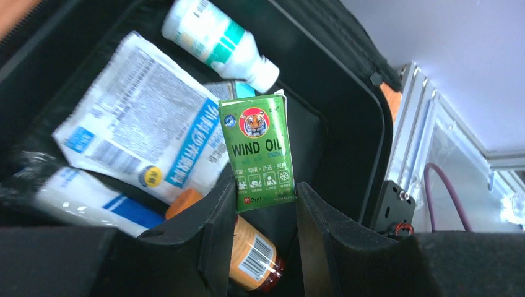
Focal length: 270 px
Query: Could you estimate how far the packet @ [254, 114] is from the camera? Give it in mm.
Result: 132
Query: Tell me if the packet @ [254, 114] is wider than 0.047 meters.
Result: no
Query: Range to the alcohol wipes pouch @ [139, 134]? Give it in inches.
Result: 7.2
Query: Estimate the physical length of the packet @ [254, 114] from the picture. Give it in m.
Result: 0.055
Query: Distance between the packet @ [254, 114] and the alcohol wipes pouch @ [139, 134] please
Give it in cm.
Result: 9.6
